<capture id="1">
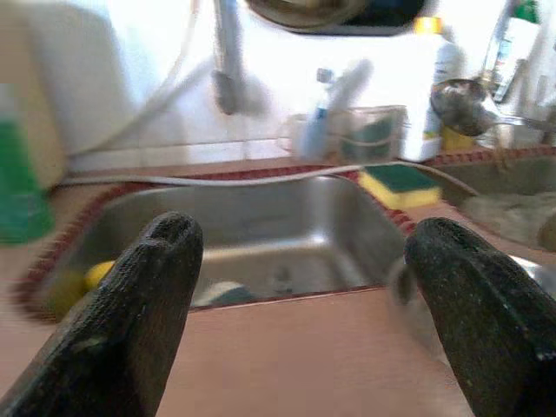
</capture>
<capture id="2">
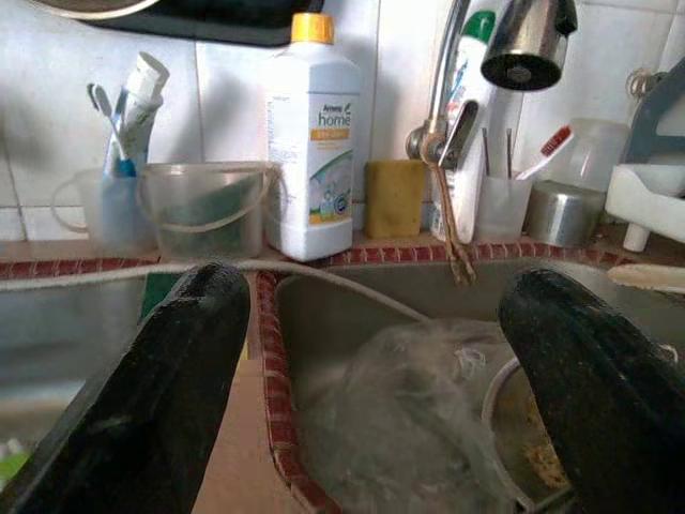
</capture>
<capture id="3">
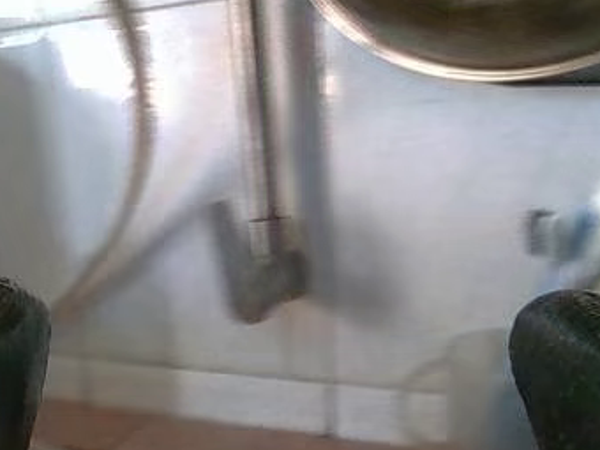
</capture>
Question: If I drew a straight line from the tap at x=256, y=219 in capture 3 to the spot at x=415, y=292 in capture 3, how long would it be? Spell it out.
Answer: four inches

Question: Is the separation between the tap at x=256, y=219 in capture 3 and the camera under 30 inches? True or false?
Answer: true

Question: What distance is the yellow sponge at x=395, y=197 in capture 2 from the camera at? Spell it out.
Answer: twenty inches

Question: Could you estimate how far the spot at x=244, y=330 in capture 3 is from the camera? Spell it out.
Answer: eighteen inches

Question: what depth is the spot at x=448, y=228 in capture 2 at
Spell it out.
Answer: nineteen inches

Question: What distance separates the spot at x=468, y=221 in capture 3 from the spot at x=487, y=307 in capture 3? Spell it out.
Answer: two inches

